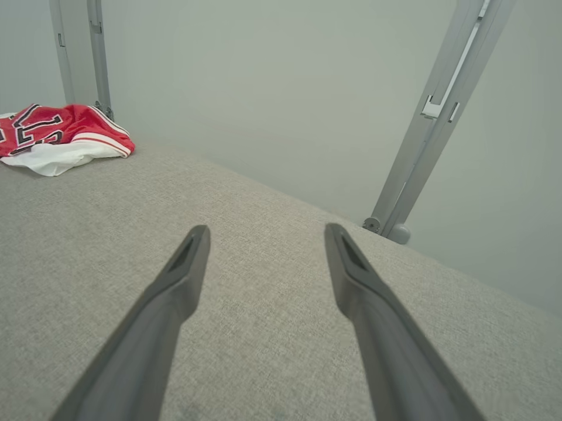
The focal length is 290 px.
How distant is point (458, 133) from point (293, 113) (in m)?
0.302

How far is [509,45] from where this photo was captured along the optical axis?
428 millimetres

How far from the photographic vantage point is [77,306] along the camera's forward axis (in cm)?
18.9

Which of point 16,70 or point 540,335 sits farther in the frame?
point 16,70

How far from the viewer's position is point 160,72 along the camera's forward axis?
731 mm

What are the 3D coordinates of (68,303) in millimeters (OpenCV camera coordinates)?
(-151, 67, 190)

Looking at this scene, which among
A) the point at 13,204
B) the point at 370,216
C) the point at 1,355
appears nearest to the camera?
the point at 1,355

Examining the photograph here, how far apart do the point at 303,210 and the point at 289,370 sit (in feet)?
0.660

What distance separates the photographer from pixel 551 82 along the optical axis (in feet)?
1.395

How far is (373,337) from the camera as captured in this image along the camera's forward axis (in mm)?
71

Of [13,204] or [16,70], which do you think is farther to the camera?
[16,70]

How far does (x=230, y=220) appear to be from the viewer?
310 millimetres

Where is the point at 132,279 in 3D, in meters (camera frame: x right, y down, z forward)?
(-0.118, 0.054, 0.217)

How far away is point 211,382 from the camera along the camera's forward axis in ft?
0.555

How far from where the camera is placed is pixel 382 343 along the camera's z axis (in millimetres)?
69

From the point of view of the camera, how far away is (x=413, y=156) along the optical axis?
1.790ft

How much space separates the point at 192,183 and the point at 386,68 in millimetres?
390

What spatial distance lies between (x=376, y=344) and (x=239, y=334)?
0.489ft

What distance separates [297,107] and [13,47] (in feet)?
2.521

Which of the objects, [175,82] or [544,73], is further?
[175,82]

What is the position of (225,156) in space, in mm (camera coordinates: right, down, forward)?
(-145, -139, 732)

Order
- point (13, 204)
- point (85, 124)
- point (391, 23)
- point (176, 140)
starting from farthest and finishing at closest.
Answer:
point (176, 140) → point (391, 23) → point (85, 124) → point (13, 204)

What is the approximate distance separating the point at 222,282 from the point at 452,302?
21.0 centimetres
